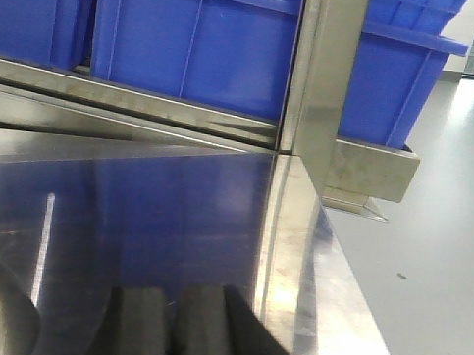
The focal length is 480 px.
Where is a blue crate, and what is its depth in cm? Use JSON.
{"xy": [400, 62], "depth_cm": 60.7}
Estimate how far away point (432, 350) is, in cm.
148.1
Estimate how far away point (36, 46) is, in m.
0.670
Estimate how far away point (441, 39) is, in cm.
59.4
